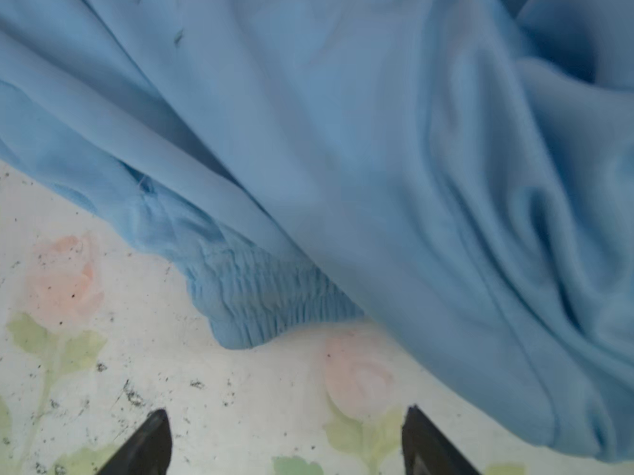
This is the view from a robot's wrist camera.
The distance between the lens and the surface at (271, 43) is 13.5 cm.
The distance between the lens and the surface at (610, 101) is 9.1 cm.
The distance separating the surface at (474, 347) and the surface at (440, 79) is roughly 8.7 cm.
